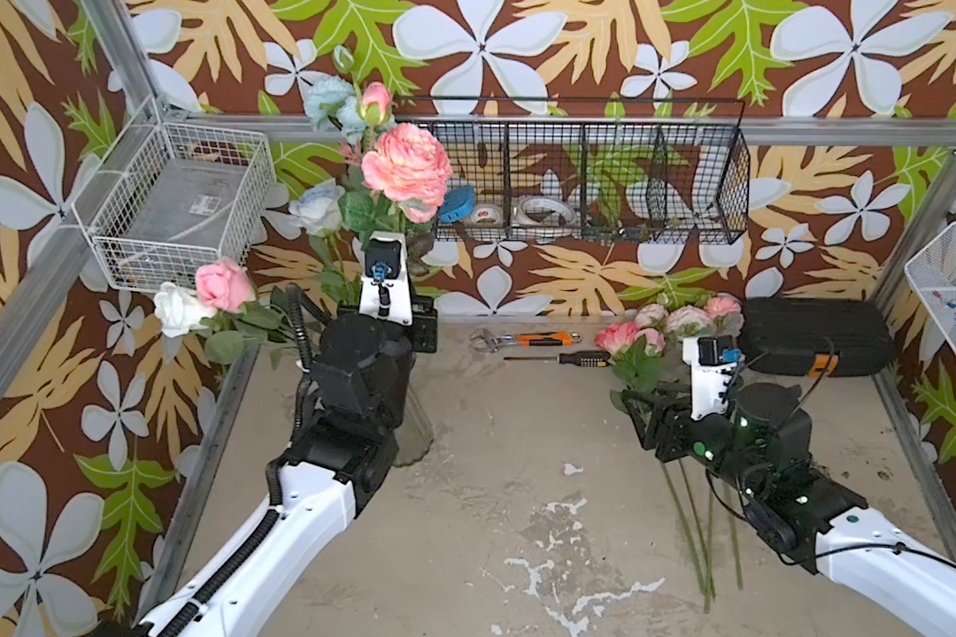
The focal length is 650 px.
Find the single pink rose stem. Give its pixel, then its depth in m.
(651, 318), 1.174 m
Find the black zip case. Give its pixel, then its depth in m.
(767, 328), 1.142 m
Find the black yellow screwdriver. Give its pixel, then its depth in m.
(600, 358), 1.143 m
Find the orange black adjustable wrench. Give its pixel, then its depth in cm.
(487, 340), 118.2 cm
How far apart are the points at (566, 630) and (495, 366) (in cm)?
48.4
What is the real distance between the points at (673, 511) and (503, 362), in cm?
40.2
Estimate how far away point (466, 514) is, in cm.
98.3
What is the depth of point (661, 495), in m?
1.004
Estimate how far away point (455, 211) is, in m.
0.959
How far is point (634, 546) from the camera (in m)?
0.947
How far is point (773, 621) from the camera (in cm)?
88.1
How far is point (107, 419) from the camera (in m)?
0.852
